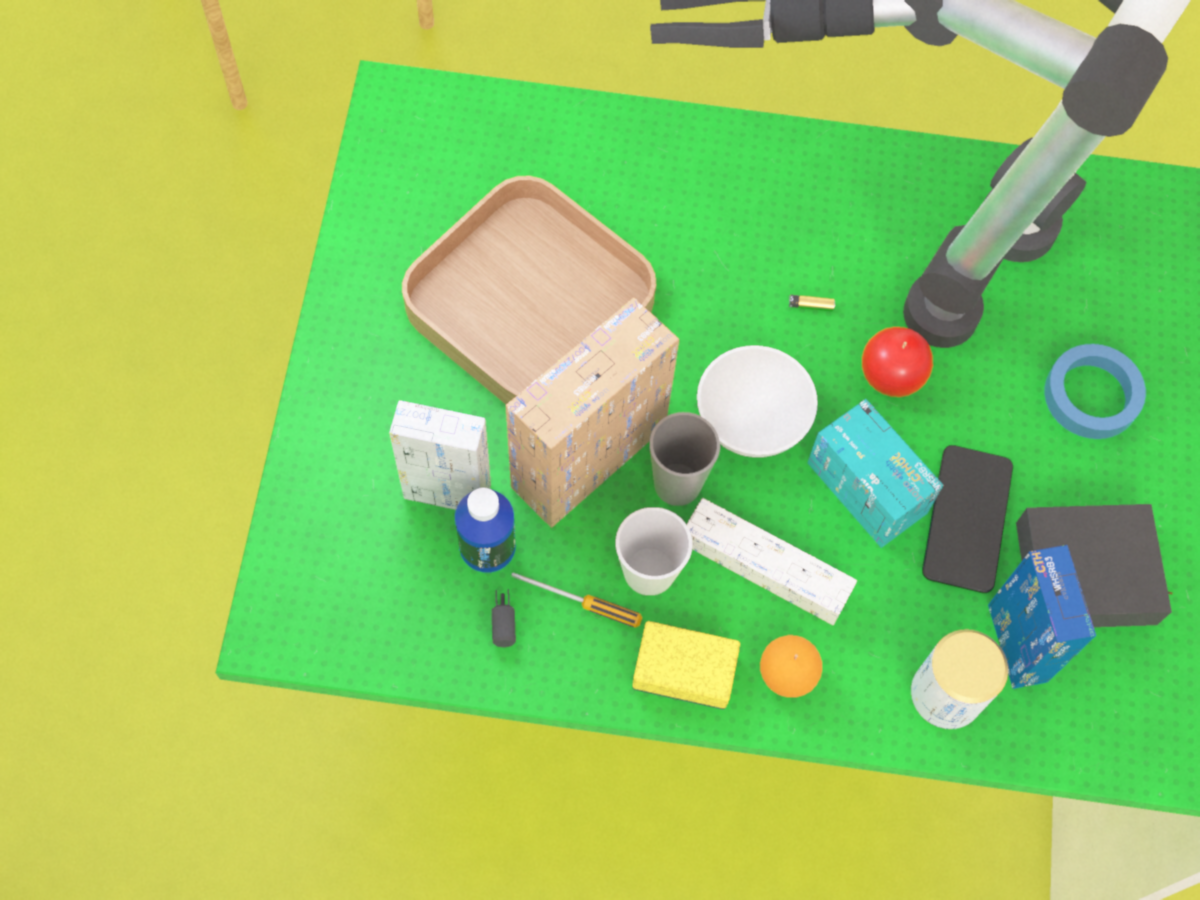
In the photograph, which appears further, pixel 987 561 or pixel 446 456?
pixel 987 561

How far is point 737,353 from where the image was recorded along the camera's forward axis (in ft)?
5.90

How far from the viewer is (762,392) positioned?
1.83 m

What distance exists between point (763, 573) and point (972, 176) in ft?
1.91

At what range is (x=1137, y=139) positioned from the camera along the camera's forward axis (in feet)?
9.90

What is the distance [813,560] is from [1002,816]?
998 millimetres

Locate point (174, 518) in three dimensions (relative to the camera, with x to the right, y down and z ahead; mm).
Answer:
(-691, 111, 2674)

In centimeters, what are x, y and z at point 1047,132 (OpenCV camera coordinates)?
(40.8, -28.9, 150.1)

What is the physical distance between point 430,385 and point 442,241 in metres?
0.17

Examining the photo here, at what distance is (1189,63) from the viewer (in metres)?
3.09

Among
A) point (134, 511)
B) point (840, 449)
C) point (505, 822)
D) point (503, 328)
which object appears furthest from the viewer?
point (134, 511)

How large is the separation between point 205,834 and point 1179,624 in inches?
57.70

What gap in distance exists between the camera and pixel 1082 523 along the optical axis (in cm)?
173.0

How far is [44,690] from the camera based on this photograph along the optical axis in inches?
100.62

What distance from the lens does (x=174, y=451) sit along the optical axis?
2721mm

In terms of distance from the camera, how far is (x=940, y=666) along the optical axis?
5.244 ft

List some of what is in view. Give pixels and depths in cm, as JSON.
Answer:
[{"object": "cup", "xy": [682, 454], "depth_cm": 177.2}]

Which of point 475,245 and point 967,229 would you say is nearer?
point 967,229
